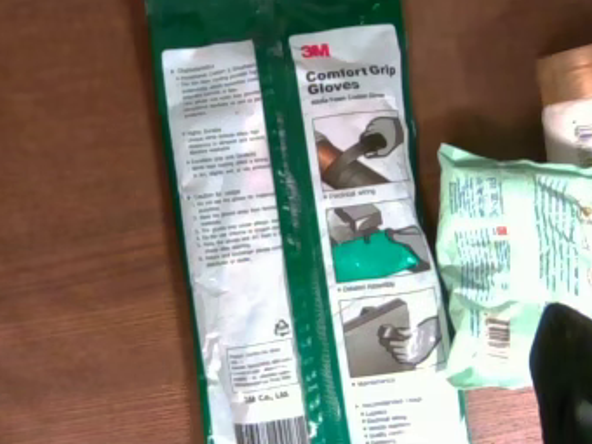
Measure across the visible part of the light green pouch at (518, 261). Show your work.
Actual size ~ 11.4 cm
Endpoints: (516, 386), (521, 160)
Size in pixels = sqrt((521 - 516)**2 + (386 - 160)**2) = 226 px
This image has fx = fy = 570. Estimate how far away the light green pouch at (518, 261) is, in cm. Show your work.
Depth = focal length * actual size / size in pixels = 570 * 11.4 / 226 = 28.8 cm
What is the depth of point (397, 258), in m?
0.292
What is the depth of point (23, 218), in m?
0.309
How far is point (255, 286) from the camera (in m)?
0.292
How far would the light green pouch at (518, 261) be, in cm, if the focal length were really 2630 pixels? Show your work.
Depth = focal length * actual size / size in pixels = 2630 * 11.4 / 226 = 132.7 cm
